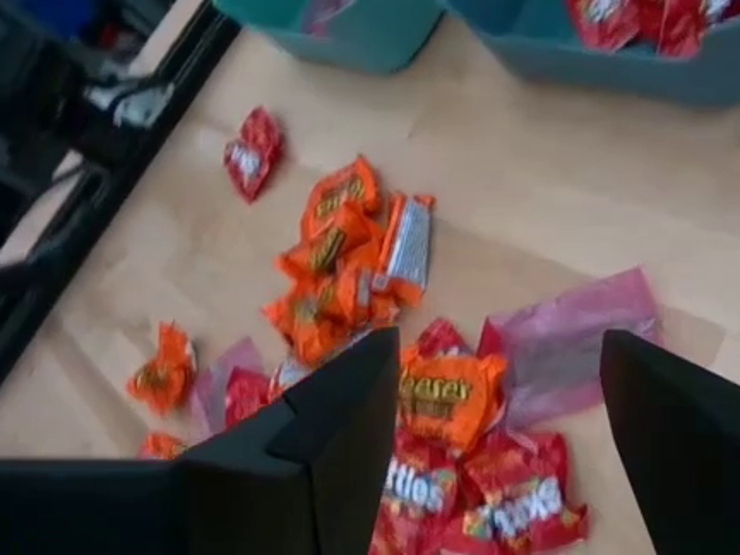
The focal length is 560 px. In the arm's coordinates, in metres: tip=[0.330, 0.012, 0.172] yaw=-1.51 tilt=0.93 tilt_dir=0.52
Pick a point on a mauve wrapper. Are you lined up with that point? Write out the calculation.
Mauve wrapper: pixel (569, 341)
Going straight down, the gripper lands at: (681, 438)
Gap right in the picture: about -0.046 m
Gap up in the picture: about 0.050 m
Picture right, in the arm's axes = (cos(yaw), sin(yaw)) = (cos(-1.51), sin(-1.51)) = (0.061, -0.998)
Picture up, in the arm's axes = (-sin(yaw), cos(yaw)) = (0.998, 0.061)
Move = gap right * picture right + gap up * picture up = -0.046 * (0.061, -0.998) + 0.050 * (0.998, 0.061) = (0.047, 0.049) m
New position = tip + move = (0.330, 0.012) + (0.047, 0.049) = (0.377, 0.061) m
Distance to move = sqrt(0.047^2 + 0.049^2) = 0.068 m
Lined up (within 0.02 m)? 0.068 >= 0.02, so no
